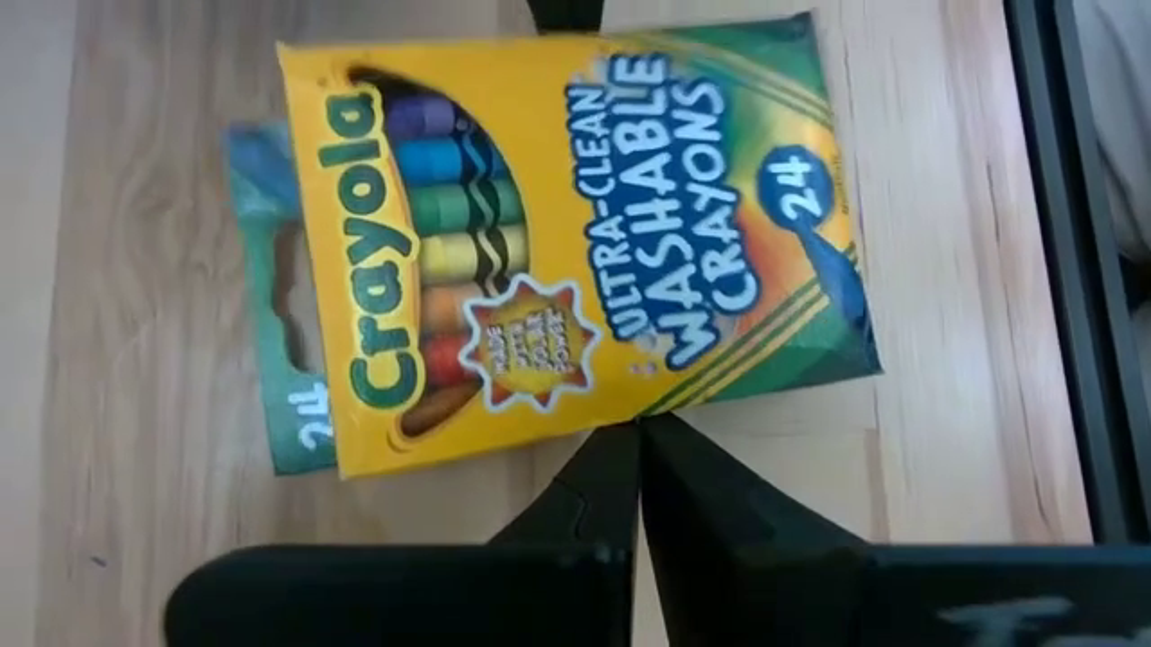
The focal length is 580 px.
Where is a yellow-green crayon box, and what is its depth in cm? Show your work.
Pixel: (585, 257)
Opposite edges: (313, 262), (842, 186)
Apparent span = √((842 - 313)² + (262 - 186)²) = 534 px
Physical span ≈ 9.4 cm
Depth = focal length × physical span / apparent span = 580 × 9.4 / 534 = 10.2 cm
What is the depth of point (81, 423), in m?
0.113
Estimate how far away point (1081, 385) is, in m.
0.147
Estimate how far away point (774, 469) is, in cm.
13.3
